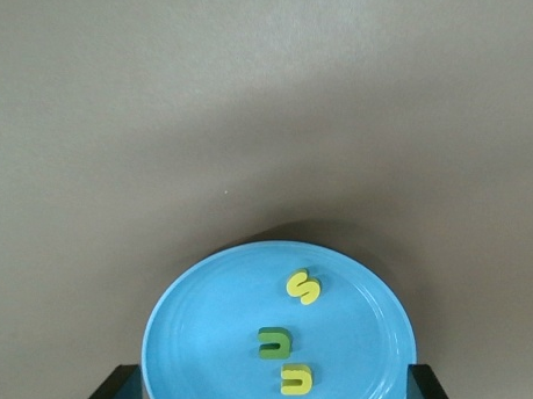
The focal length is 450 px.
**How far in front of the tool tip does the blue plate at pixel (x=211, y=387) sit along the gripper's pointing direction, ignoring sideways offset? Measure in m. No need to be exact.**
That'd be 0.18 metres.

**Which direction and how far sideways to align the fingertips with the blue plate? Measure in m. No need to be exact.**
My estimate is 0.06 metres left.

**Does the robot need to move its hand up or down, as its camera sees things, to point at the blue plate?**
Down in the wrist-cam view.

